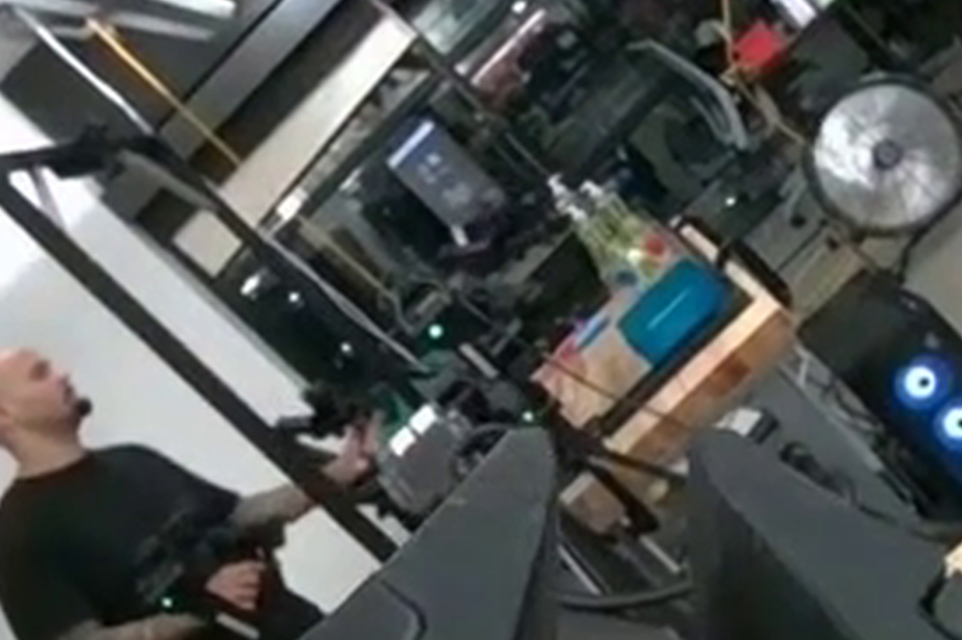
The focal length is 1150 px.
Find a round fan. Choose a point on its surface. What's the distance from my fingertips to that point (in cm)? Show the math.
Where the fingertips would meet: at (644, 490), depth ≈ 10.9 cm
Round fan: at (886, 159), depth ≈ 371.0 cm
Forward = object depth − fingertip depth = 371.0 − 10.9 = 360.1 cm
Right of the fingertips ≈ 113.9 cm
Down from the fingertips ≈ -46.5 cm
Distance = √(forward² + right² + down²) = √(360.1² + 113.9² + (-46.5)²) = 380.5 cm
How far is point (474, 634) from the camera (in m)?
0.068
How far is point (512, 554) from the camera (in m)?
0.079
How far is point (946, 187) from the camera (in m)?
3.639
